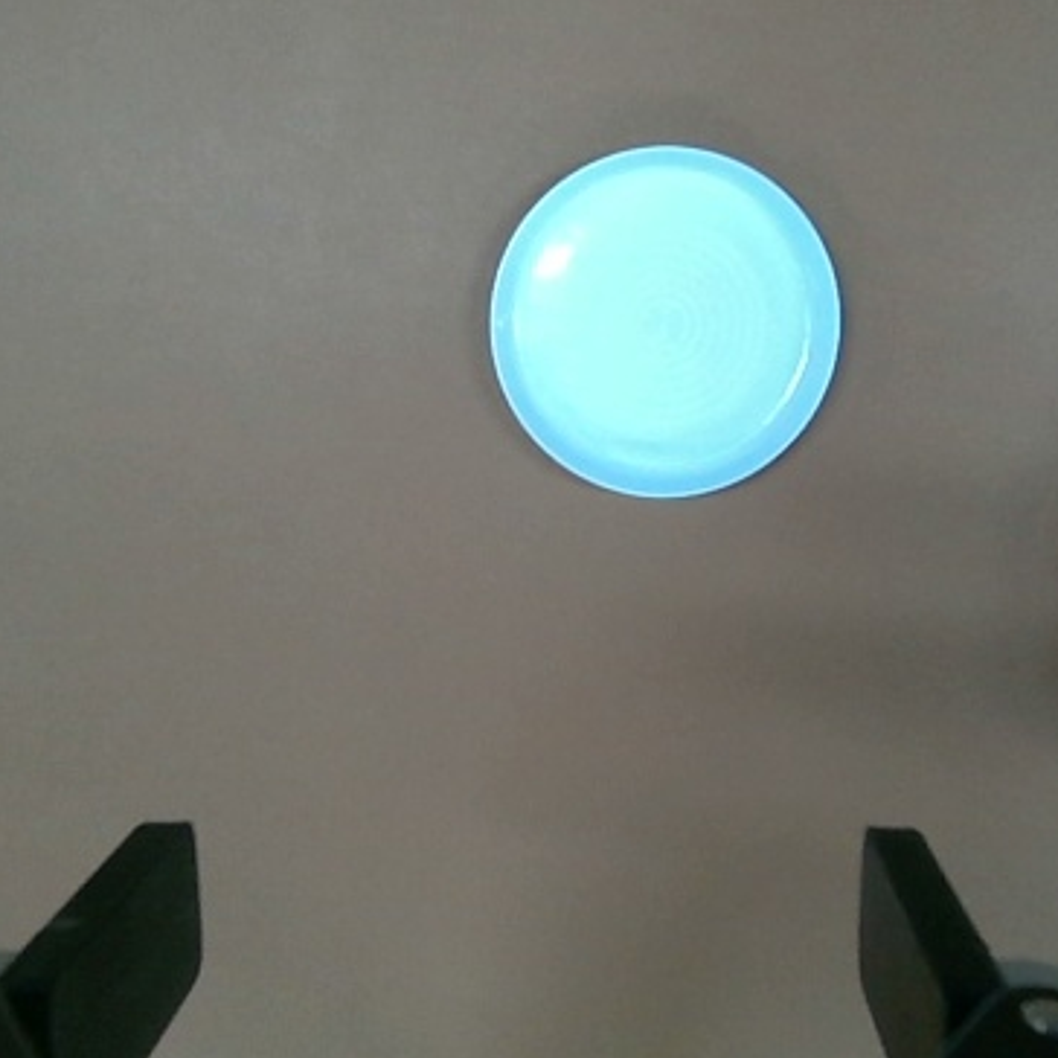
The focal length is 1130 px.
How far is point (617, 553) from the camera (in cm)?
63.5
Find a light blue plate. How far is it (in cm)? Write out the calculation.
Position in the image: (664, 292)
Edge pixels: (665, 146), (665, 495)
Size in the image = 495 − 146 = 349 px
Actual size ≈ 18.6 cm
Distance = focal length × actual size ÷ size in the image = 1130 × 18.6 ÷ 349 = 60.2 cm
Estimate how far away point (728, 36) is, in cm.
59.8
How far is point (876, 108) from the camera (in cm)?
60.0
